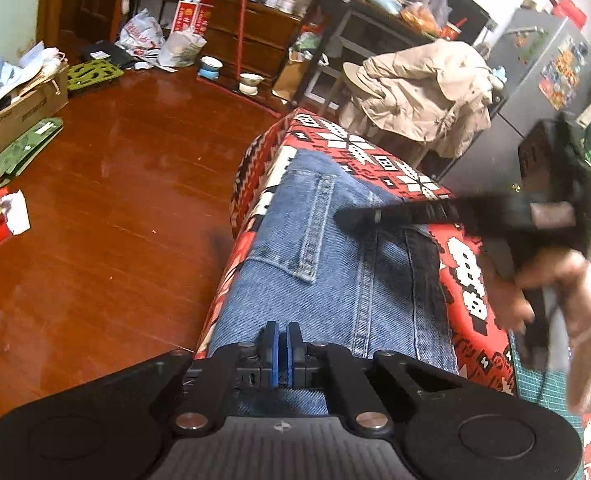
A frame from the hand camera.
> Compared with the surface at (494, 379), is the red patterned blanket at (468, 269) farther from the camera? Return JSON.
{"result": true}
> From the camera, how far is the surface at (55, 418)? Report lengths in centimetres. Return JSON.
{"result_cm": 4.3}
> Depth estimate for the beige coat at (427, 93), please. Report lengths in centimetres. Return JSON.
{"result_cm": 93.9}
> Need to know how much deeper the surface at (426, 142) is than the surface at (291, 133). Report lengths in centimetres. Return JSON.
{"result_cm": 60.6}
> For the log: distance between the surface at (291, 133) and the beige coat at (427, 93)? Report lengths in centimetres. Return JSON.
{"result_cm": 84.7}
> Say how far the surface at (426, 142) is from the red patterned blanket at (468, 269). Report lengths in centimetres. Return JSON.
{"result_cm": 76.2}
